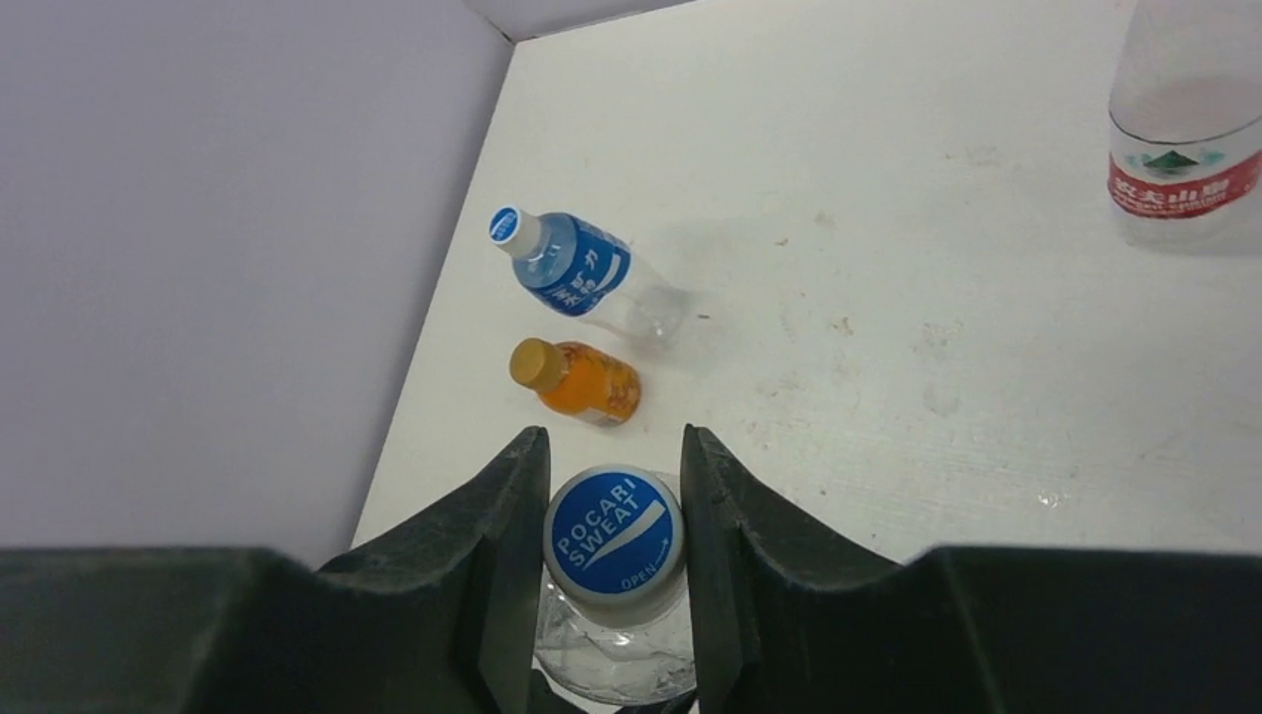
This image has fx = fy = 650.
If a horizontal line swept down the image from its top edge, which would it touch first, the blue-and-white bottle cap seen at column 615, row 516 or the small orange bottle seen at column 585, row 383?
the small orange bottle
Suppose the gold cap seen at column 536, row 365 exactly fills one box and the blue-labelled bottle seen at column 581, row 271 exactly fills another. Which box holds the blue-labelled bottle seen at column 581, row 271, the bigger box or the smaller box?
the bigger box
